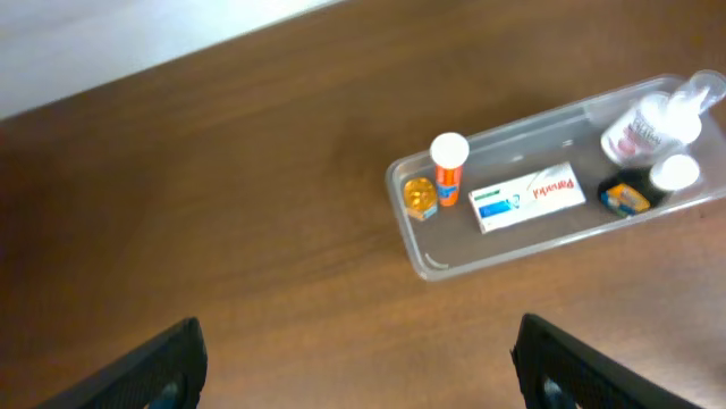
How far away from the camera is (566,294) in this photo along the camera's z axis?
1.395 ft

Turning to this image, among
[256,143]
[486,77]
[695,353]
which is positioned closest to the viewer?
[695,353]

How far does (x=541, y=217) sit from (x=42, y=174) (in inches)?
29.81

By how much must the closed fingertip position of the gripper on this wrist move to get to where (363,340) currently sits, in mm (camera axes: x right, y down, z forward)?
(0, 130, 354)

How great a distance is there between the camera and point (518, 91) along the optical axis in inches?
19.52

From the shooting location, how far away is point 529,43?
0.51 m

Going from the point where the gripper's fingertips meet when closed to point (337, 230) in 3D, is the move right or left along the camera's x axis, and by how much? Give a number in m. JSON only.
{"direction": "left", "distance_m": 0.034}

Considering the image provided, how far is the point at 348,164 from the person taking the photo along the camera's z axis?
510 mm

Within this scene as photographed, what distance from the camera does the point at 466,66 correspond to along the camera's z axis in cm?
51.8

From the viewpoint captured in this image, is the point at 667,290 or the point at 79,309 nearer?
the point at 667,290

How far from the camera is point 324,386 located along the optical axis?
44.3cm

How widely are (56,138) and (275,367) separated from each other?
20.91 inches

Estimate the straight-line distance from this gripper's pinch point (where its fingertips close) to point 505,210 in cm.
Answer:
37.3

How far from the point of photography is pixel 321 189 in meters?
0.51

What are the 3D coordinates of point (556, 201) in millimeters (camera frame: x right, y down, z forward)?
(222, -5, 424)

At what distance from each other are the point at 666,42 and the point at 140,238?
0.77m

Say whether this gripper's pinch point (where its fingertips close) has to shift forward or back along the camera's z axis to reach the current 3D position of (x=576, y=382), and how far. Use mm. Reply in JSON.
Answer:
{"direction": "back", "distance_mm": 26}

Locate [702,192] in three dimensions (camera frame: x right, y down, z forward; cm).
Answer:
(32.3, -1.2, 34.8)

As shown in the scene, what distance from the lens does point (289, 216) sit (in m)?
0.50

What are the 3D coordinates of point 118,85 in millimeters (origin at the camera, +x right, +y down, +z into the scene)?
(-412, -201, 613)

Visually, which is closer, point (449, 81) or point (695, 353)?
point (695, 353)

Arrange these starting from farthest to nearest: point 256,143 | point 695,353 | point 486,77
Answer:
1. point 256,143
2. point 486,77
3. point 695,353

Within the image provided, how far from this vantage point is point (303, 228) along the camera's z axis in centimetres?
49.7

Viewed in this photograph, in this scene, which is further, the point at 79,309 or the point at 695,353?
the point at 79,309

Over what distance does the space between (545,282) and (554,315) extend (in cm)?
3.8

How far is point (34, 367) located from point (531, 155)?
73.6 centimetres

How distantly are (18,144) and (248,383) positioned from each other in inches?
22.40
